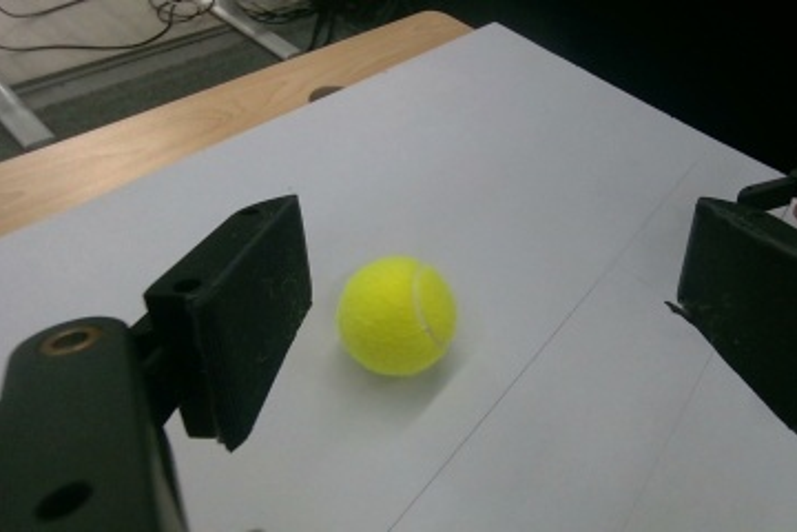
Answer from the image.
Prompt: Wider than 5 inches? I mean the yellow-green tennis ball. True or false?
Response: false

